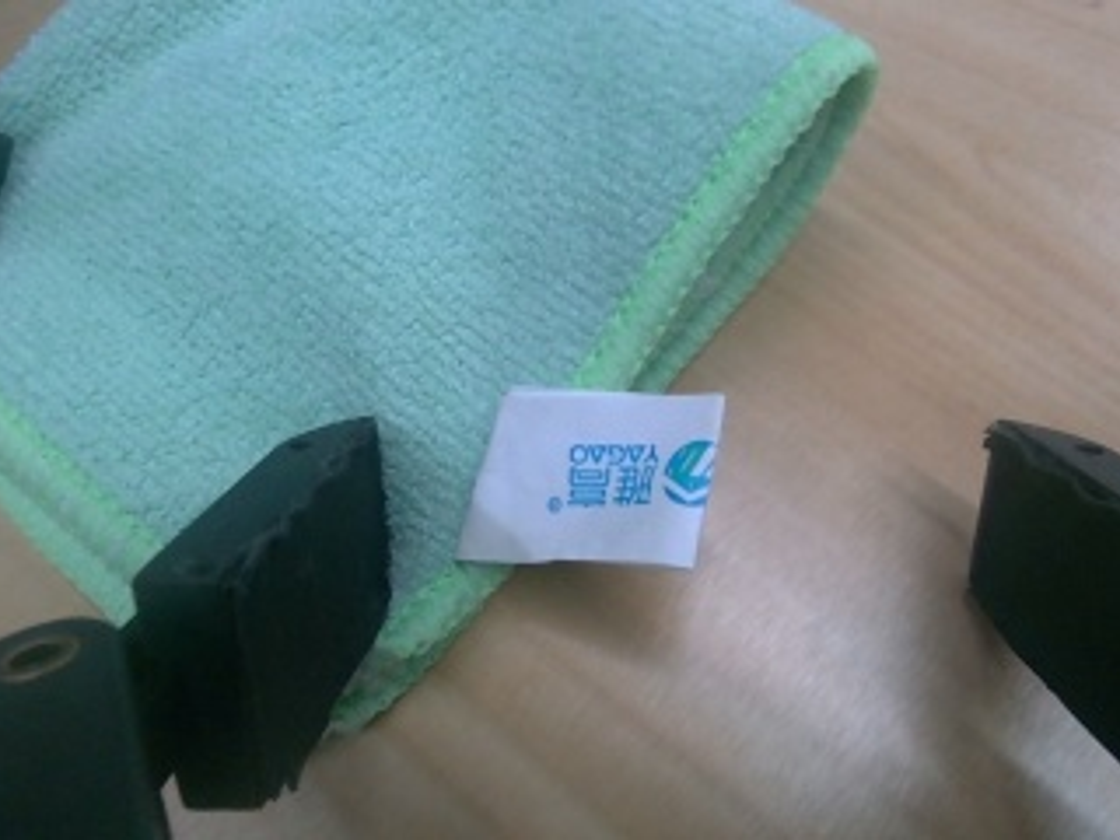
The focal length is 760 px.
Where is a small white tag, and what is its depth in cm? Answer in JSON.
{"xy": [596, 467], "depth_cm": 8.4}
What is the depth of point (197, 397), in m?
0.098
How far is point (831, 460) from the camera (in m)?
0.110
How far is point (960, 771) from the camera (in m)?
0.092
